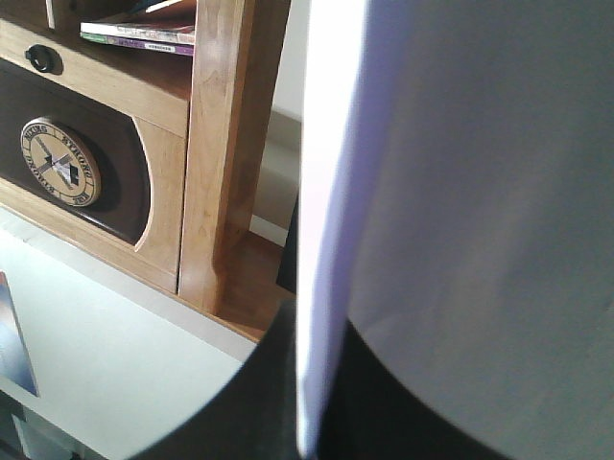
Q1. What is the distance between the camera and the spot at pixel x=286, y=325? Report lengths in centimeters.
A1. 9.9

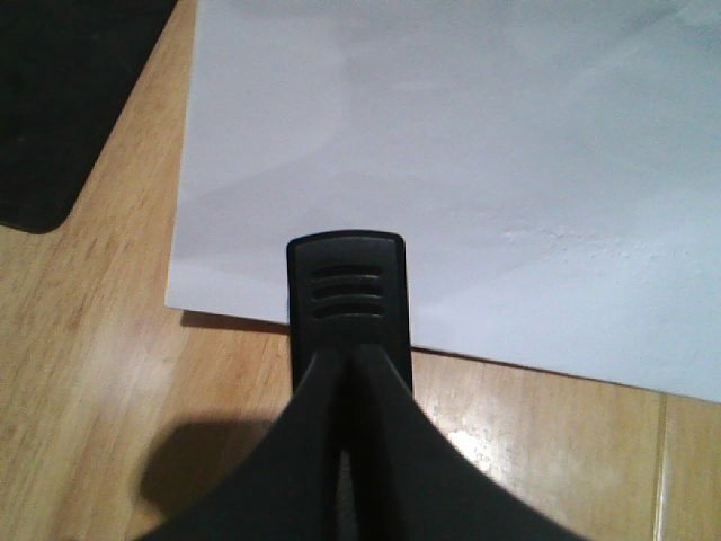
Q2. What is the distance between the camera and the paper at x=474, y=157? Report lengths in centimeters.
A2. 25.9

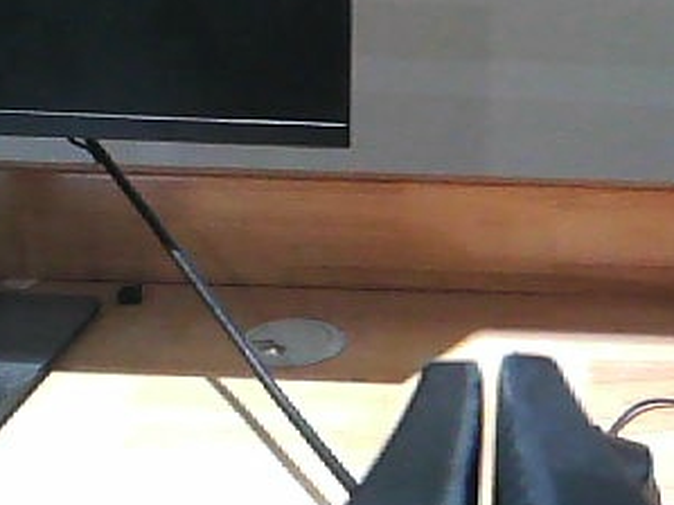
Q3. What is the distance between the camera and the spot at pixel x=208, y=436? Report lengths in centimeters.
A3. 61.5

